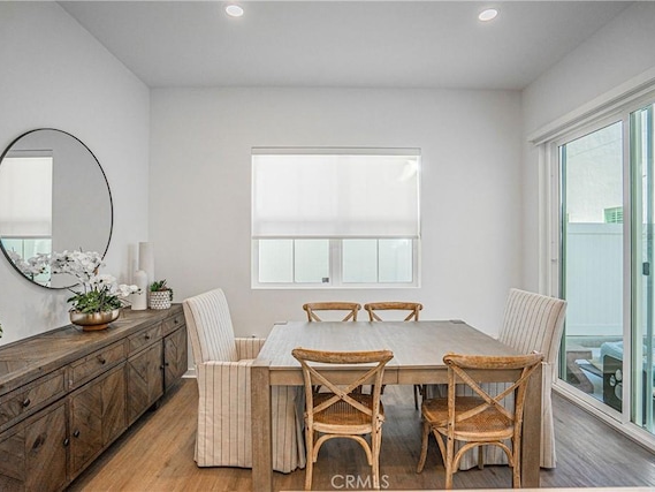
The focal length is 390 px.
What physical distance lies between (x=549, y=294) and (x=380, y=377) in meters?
2.67

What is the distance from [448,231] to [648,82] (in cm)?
199

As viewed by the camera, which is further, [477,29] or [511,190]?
[511,190]

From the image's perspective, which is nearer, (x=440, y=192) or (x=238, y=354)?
(x=238, y=354)

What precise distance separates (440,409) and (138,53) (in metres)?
3.56

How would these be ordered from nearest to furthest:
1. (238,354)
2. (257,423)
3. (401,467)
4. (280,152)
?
(257,423) → (401,467) → (238,354) → (280,152)

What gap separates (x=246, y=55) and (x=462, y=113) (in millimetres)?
2259

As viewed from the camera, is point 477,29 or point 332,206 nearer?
point 477,29

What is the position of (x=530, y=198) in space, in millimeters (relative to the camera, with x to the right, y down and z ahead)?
(2063, -481, 4052)

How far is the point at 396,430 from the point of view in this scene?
2.86 meters

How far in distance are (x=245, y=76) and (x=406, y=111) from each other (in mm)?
1663

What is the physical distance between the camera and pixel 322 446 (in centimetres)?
263

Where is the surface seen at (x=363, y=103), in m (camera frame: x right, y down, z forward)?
(0.37, -1.48, 4.09)

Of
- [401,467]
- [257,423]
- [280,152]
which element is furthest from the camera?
[280,152]

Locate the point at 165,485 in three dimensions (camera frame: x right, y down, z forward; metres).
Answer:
(-0.91, 1.34, 2.18)

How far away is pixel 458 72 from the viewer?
12.2ft

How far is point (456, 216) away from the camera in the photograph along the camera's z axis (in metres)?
4.16

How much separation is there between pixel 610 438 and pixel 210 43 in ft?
13.6

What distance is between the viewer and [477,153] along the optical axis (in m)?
4.18

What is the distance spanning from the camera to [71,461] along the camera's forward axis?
2016mm

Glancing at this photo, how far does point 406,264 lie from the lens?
4244 millimetres

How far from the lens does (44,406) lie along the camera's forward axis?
5.98 ft

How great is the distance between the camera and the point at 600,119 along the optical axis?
3140 millimetres
